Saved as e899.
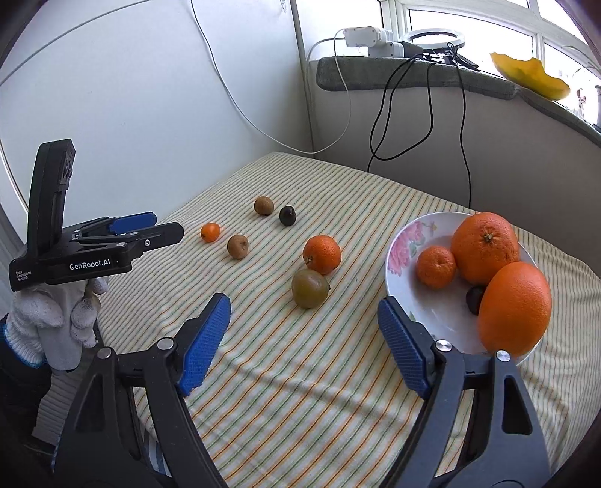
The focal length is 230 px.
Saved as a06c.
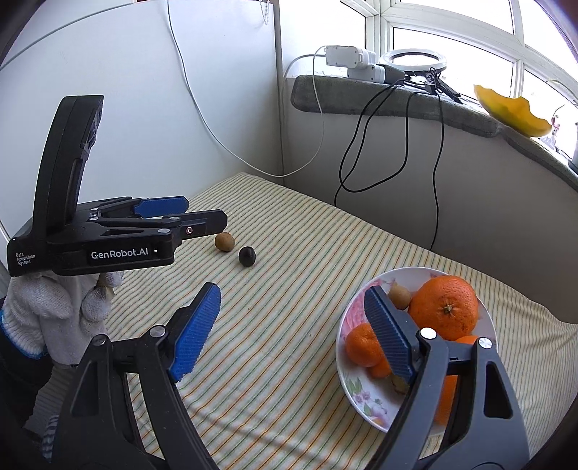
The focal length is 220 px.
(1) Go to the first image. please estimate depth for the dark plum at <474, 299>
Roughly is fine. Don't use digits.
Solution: sixteen centimetres
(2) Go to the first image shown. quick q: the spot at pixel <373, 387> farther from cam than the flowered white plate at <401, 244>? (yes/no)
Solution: no
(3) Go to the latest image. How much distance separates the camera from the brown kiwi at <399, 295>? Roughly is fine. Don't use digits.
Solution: eighteen centimetres
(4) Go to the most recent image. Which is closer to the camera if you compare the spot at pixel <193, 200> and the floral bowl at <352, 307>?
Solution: the floral bowl at <352, 307>
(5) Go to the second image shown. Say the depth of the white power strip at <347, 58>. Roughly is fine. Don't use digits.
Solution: thirty-four centimetres
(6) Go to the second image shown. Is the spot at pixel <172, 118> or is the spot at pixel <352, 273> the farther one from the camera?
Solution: the spot at pixel <172, 118>
